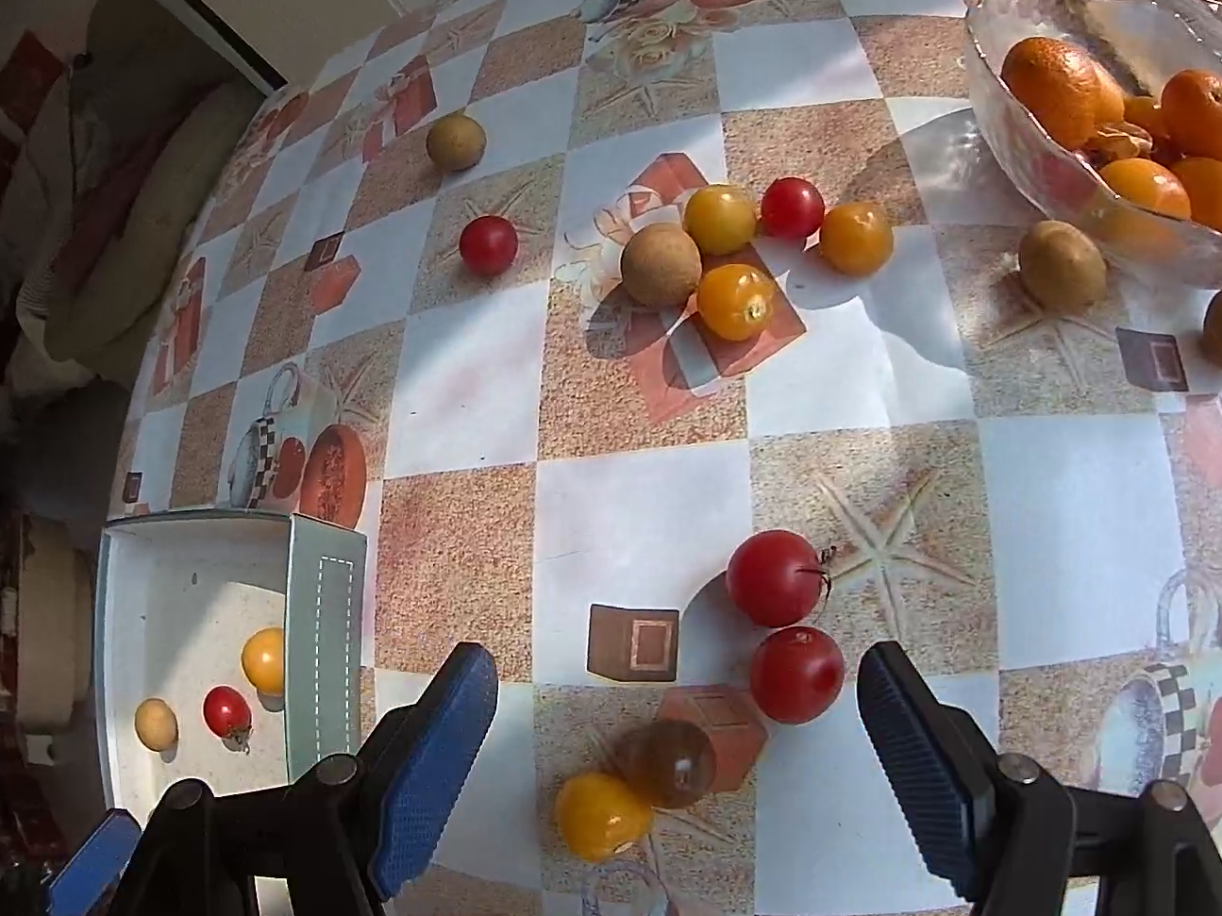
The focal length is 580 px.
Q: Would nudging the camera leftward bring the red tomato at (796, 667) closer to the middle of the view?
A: No
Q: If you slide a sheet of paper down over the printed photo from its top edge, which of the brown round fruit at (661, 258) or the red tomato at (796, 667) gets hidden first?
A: The brown round fruit
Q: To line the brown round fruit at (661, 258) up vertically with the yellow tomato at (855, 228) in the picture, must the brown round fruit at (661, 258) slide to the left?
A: No
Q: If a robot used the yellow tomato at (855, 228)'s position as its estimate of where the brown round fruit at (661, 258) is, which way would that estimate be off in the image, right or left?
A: Right
